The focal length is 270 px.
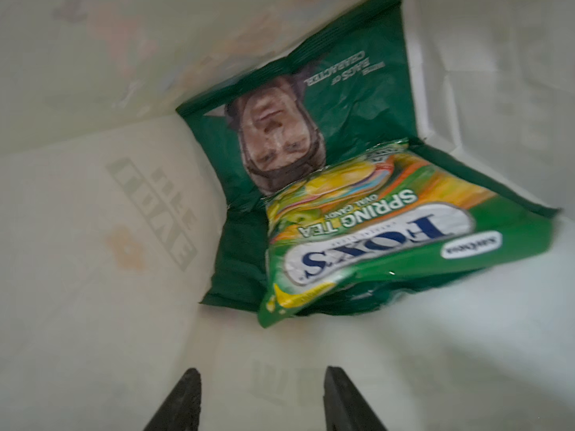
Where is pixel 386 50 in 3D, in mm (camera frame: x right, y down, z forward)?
(74, -116, 214)

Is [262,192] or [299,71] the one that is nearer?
[299,71]

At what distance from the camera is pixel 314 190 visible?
0.733ft

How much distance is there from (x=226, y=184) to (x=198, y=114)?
0.217 ft

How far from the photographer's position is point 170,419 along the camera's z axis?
0.214 ft

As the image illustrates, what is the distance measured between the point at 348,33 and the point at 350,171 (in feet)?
0.312

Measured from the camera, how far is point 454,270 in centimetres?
16.7

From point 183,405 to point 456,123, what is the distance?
240 millimetres

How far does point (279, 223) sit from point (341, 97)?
0.111 meters

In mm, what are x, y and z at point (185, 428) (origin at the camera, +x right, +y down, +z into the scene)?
(-29, 56, 71)

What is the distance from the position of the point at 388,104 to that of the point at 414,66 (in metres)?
0.029

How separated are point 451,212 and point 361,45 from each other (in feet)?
0.435

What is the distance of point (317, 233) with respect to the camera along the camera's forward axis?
0.636 ft

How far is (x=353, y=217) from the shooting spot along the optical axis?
0.194 metres

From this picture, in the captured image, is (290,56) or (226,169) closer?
(290,56)

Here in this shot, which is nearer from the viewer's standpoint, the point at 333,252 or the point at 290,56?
the point at 333,252

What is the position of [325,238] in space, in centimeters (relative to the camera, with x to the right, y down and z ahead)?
(2.5, 1.6, 18.9)

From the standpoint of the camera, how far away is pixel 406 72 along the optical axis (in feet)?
0.722

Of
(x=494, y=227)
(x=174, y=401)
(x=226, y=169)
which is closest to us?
(x=174, y=401)

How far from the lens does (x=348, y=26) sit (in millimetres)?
204

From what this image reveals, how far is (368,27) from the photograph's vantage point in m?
0.207

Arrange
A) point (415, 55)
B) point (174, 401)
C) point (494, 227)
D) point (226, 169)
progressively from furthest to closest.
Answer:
point (226, 169)
point (415, 55)
point (494, 227)
point (174, 401)

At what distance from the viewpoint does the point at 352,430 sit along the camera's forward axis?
6.6cm
